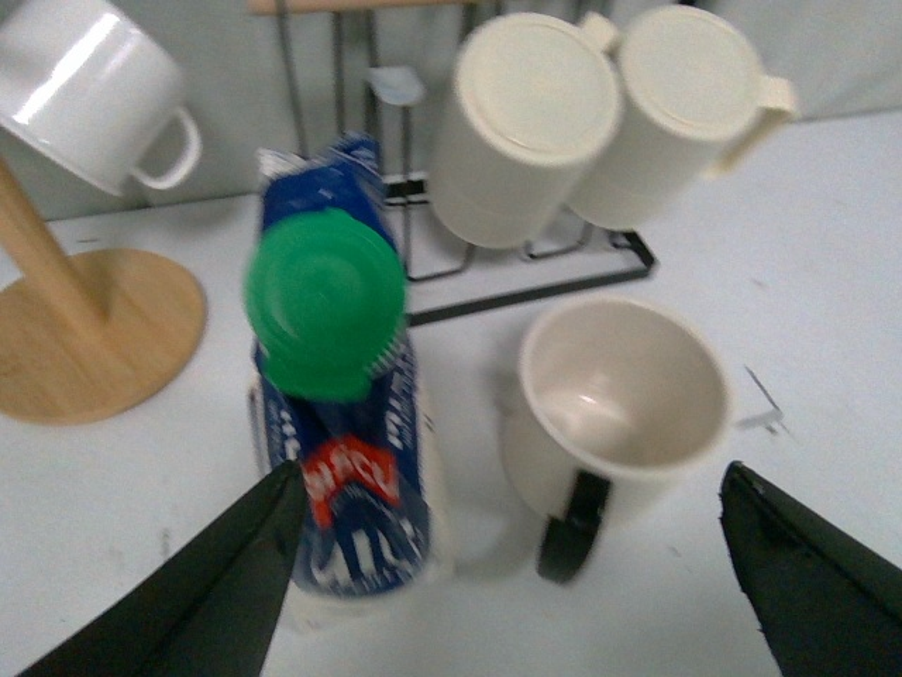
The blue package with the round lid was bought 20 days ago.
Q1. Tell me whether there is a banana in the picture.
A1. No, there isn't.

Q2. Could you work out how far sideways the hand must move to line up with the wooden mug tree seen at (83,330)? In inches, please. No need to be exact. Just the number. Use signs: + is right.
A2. -8

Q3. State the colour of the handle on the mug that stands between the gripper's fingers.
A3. The handle is black.

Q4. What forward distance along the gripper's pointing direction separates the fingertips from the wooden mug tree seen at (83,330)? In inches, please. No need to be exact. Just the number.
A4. 8

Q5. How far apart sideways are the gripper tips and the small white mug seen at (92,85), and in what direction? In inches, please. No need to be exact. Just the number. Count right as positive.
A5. -6

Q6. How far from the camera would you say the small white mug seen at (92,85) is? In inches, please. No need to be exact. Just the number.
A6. 9

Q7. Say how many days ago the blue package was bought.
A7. The blue package was bought 20 days ago.

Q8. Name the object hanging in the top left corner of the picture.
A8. It is a white mug.

